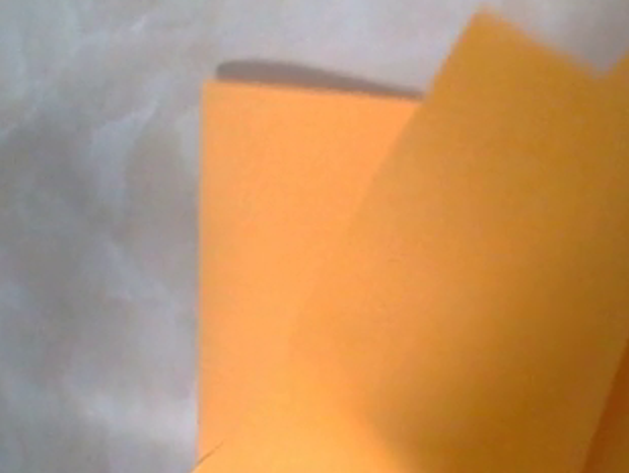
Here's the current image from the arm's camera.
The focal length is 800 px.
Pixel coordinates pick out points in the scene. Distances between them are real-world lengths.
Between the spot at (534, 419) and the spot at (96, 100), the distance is 92 millimeters.
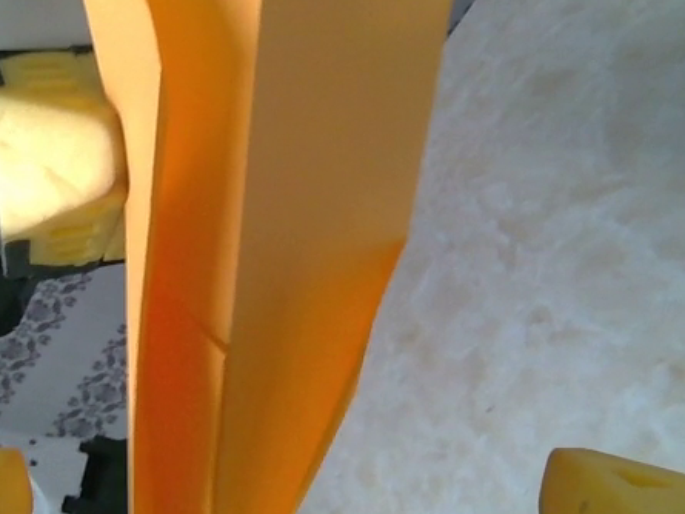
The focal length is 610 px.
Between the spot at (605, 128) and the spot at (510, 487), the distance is 258 millimeters.
